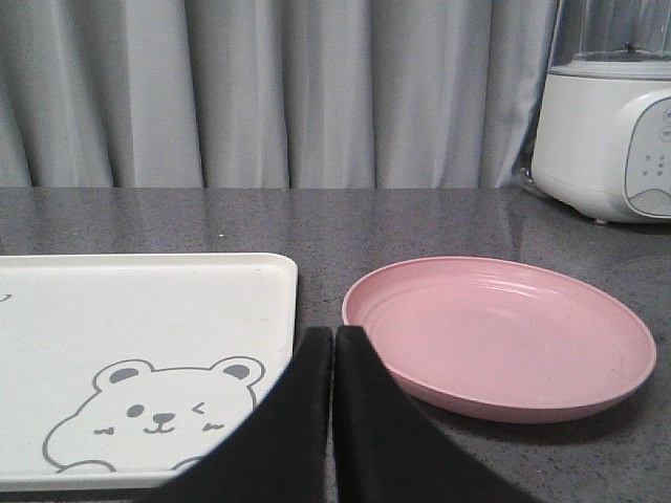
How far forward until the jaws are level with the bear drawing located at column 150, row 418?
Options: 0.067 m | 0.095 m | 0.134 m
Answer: 0.134 m
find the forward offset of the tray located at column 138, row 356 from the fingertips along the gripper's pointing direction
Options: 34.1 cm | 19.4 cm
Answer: 19.4 cm
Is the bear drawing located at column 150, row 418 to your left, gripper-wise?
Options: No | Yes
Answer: Yes
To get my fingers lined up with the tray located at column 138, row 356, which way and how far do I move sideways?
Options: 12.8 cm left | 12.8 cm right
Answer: 12.8 cm left
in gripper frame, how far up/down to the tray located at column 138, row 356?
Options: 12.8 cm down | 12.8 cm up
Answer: 12.8 cm down
